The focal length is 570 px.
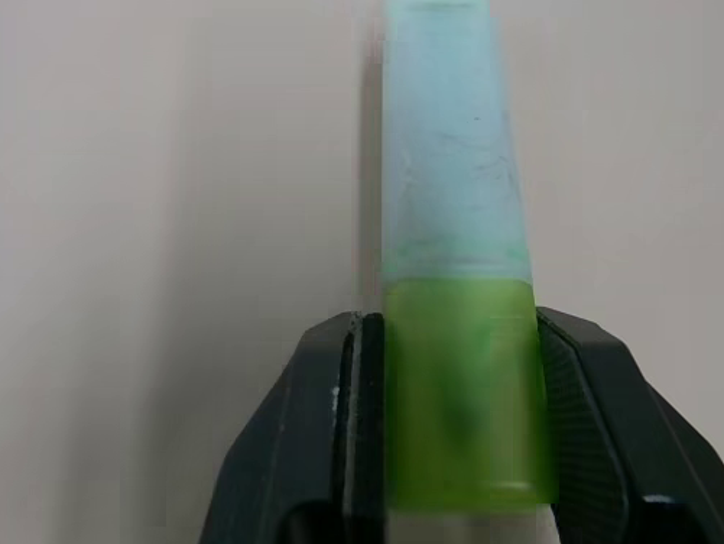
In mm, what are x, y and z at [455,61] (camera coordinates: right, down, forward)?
(18, -40, 108)

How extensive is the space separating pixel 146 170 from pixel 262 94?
0.03m

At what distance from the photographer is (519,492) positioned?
0.07 m

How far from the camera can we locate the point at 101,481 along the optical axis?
102 millimetres

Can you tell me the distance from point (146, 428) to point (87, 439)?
0.01 m

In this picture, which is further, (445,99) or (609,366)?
(445,99)

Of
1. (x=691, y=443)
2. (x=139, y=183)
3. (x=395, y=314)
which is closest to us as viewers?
(x=691, y=443)

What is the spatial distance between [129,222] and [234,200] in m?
0.02

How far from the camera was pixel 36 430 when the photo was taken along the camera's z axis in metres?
0.10

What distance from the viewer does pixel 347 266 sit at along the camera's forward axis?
0.12 metres

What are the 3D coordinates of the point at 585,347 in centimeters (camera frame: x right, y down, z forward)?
(2.9, 1.0, 7.3)

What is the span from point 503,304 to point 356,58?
8.8 cm

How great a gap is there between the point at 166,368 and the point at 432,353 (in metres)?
0.06

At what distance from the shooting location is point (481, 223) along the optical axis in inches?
3.60

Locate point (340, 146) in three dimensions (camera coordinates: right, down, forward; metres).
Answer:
(-0.005, -0.029, 0.134)

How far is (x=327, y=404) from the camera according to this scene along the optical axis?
2.62 inches

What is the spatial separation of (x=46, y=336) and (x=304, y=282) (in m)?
0.05

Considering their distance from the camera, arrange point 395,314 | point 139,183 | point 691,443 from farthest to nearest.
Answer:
point 139,183
point 395,314
point 691,443

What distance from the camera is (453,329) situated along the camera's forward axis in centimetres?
8.3

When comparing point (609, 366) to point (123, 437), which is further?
point (123, 437)

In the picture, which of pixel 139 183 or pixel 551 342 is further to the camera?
pixel 139 183

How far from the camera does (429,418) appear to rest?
78 mm

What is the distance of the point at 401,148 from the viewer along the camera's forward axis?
102 mm
